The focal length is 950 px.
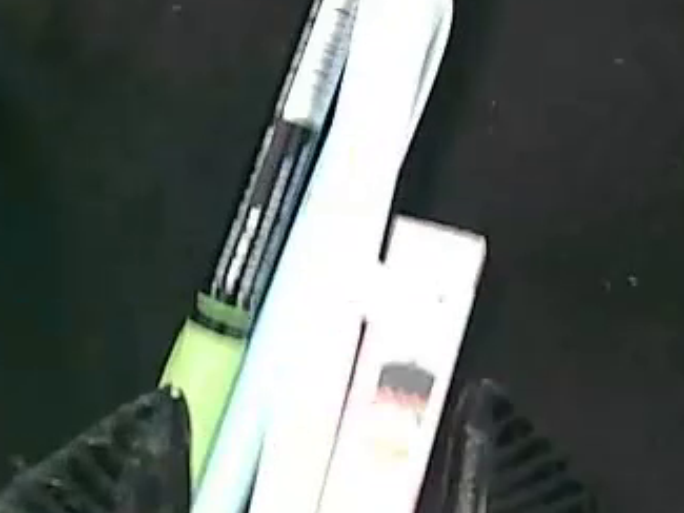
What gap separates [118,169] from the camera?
176 millimetres

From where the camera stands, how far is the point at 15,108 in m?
0.17

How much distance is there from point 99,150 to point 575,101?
0.09 metres

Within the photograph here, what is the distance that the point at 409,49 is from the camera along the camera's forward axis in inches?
6.38

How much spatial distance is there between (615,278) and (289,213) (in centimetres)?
6.3

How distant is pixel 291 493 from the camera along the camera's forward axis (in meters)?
0.17

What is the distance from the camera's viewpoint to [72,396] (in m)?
0.18

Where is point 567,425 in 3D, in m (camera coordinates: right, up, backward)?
(0.044, -0.033, -0.190)

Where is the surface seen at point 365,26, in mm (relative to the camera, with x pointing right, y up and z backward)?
(4, 39, -162)

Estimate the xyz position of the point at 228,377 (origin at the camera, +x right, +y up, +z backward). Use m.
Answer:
(-0.021, -0.022, -0.176)

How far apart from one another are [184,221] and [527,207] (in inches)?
2.53

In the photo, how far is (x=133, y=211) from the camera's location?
17.8 cm

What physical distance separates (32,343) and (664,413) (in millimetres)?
123

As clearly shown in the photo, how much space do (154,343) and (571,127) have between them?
0.288ft

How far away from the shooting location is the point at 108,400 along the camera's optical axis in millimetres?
184

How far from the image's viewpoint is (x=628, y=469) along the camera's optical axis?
0.19 metres

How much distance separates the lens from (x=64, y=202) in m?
0.18
